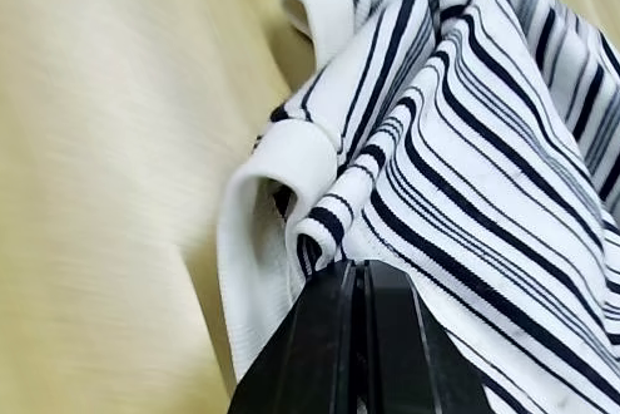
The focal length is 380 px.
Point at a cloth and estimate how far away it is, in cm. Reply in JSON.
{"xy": [471, 142], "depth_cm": 13.1}
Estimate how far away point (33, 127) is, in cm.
9.8
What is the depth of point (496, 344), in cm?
11.6
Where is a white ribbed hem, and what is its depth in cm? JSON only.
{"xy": [262, 280], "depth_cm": 9.4}
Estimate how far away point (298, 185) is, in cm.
8.6
